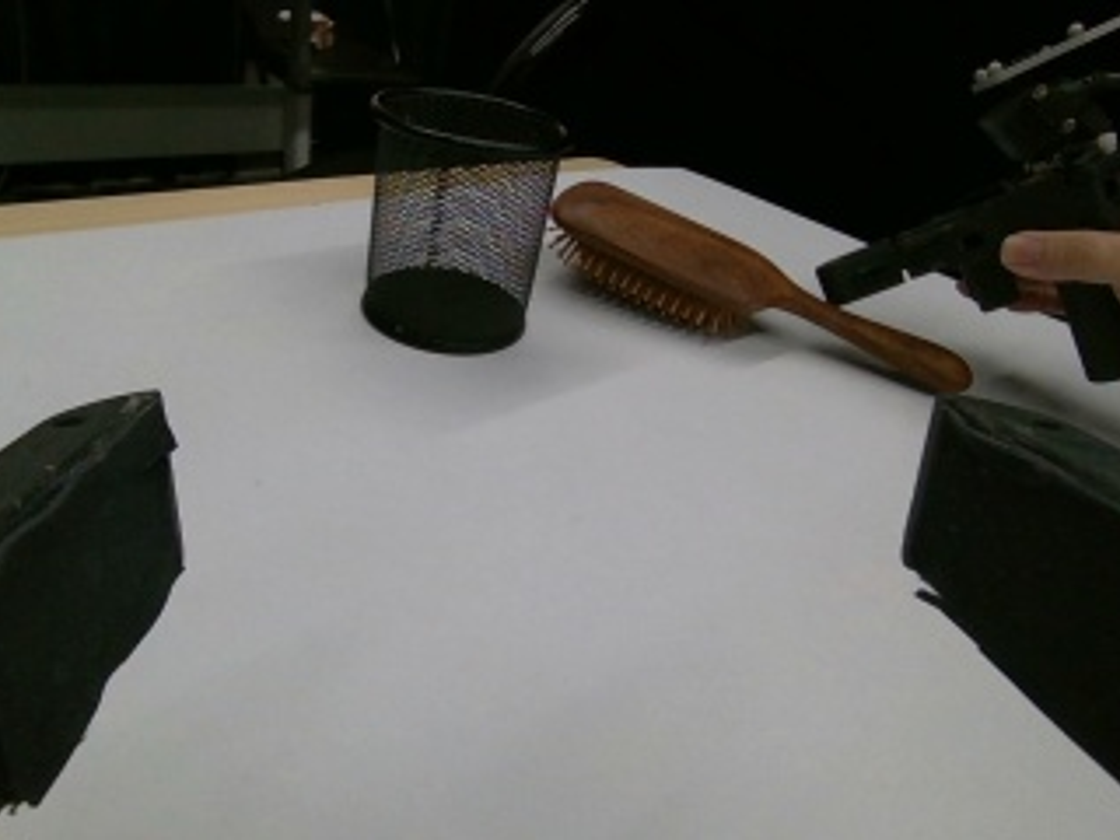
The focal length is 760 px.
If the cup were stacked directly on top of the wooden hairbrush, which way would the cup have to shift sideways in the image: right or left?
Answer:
right
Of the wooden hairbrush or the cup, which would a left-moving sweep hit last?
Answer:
the cup
